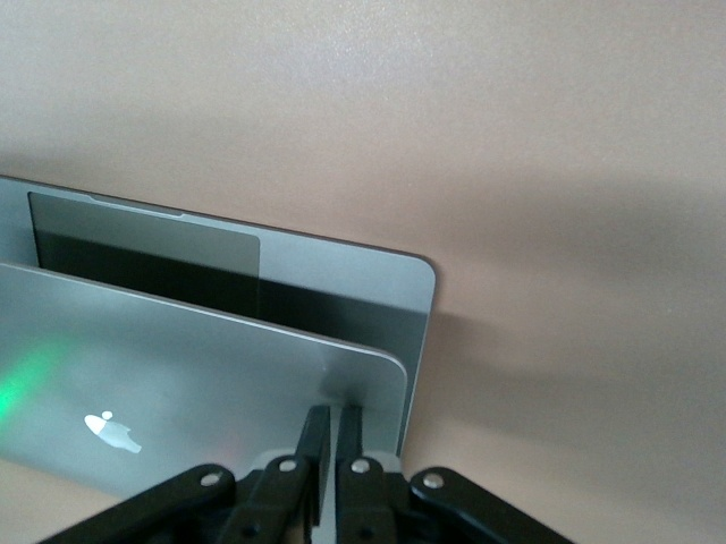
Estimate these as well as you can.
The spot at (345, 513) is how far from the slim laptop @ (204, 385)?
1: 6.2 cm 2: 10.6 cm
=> 2: 10.6 cm
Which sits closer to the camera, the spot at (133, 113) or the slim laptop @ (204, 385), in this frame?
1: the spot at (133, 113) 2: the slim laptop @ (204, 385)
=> 2: the slim laptop @ (204, 385)
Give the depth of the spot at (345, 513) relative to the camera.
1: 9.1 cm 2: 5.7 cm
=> 1: 9.1 cm
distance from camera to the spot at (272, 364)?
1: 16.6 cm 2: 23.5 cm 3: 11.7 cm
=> 1: 16.6 cm
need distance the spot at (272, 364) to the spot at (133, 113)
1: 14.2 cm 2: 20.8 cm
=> 1: 14.2 cm
